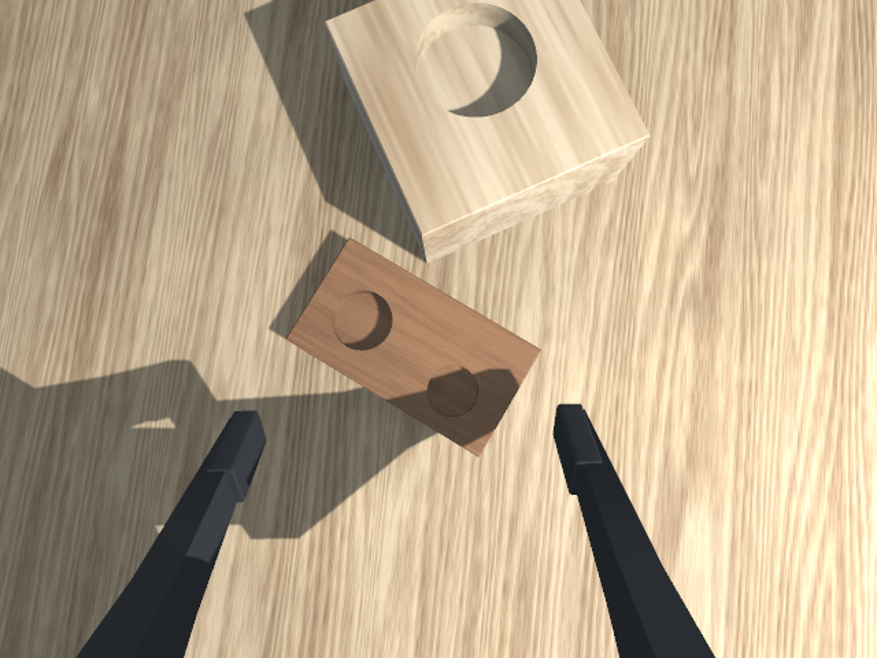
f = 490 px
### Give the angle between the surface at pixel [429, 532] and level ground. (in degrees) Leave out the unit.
0

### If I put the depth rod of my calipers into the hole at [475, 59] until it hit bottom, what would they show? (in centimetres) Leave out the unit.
1

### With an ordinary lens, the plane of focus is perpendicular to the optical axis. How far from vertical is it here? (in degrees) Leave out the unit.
84

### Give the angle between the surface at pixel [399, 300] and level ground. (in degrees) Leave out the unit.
0

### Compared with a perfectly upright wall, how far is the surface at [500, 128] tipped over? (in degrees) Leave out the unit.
90

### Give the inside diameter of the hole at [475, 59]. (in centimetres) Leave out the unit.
4

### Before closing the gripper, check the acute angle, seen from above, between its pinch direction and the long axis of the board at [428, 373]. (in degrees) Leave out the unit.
32

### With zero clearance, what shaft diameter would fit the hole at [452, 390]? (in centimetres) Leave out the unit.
2

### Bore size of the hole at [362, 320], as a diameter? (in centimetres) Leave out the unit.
2

